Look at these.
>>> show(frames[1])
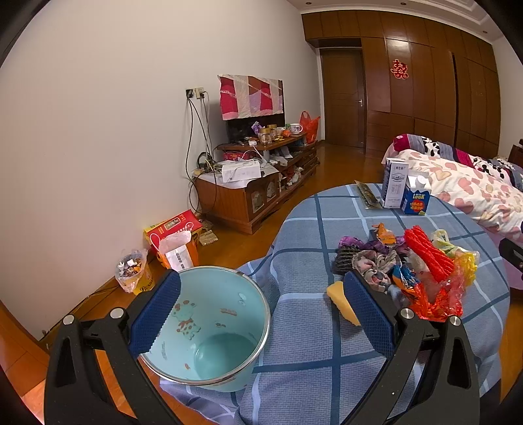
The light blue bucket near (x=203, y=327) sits 41.0 centimeters from the camera.
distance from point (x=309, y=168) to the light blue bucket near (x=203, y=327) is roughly 207.3 centimeters
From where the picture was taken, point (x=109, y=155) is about 88.3 centimeters away.
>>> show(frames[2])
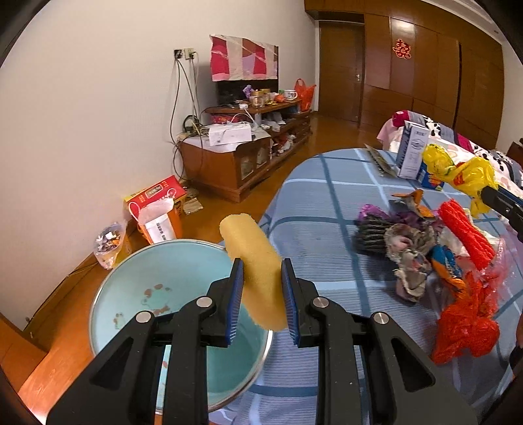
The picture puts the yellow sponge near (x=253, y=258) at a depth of 11.8 centimeters.
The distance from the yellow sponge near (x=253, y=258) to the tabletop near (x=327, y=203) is 21.0 centimeters.
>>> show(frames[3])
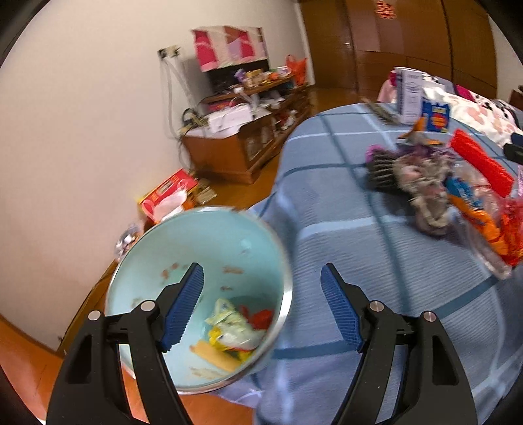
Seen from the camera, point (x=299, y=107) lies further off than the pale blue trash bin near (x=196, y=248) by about 150.9 centimeters.
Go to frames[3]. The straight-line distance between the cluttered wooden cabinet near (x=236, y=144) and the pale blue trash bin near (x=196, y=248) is 95.2 centimeters.
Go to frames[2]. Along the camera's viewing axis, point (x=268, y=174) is 157.2 centimeters out.
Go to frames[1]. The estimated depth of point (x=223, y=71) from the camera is 141.0 centimeters.
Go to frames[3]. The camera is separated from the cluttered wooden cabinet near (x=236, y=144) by 112.3 centimeters.
